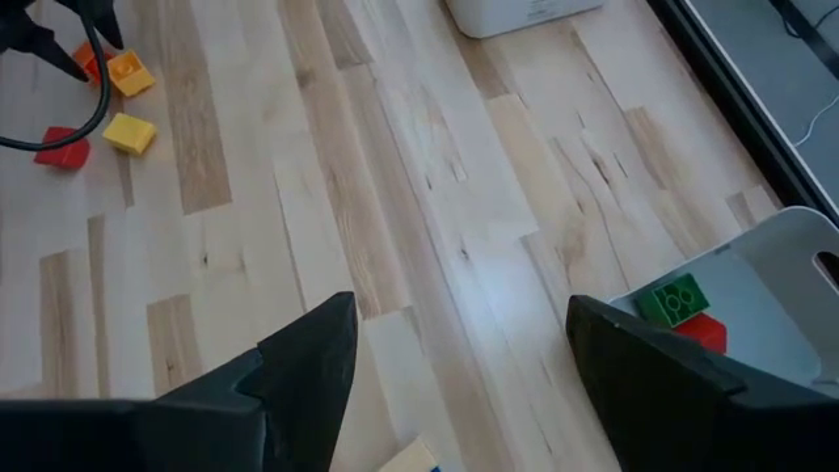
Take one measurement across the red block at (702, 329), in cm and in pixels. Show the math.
True size ≈ 3.2 cm
Endpoints: (688, 321), (725, 342)
Apparent size = sqrt((725 - 688)^2 + (342 - 321)^2) = 43 px
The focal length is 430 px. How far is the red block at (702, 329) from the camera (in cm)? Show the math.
Distance from the camera = focal length * true size / apparent size = 430 * 3.2 / 43 = 32.0 cm
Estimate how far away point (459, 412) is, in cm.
33.7
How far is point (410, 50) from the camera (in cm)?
46.1
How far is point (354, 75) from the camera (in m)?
0.450
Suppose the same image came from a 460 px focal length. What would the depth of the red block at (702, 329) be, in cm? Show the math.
Distance from the camera = focal length * true size / apparent size = 460 * 3.2 / 43 = 34.2 cm
